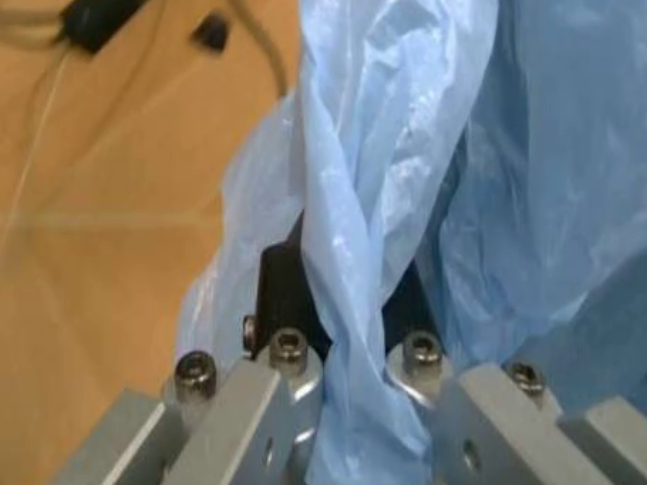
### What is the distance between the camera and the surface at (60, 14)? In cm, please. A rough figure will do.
55 cm

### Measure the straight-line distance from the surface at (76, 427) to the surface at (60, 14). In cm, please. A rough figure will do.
39 cm

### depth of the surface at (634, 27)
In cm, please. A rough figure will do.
12 cm

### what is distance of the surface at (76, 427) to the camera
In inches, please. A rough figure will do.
15 in

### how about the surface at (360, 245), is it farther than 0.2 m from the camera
no

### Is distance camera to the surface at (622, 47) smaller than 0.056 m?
no

